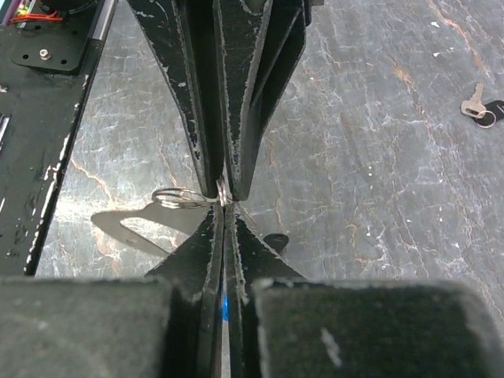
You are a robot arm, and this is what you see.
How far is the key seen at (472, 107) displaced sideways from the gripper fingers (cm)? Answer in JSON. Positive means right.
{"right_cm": 26.7}

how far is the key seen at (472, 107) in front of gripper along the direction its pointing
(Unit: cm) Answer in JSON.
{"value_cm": 23.0}

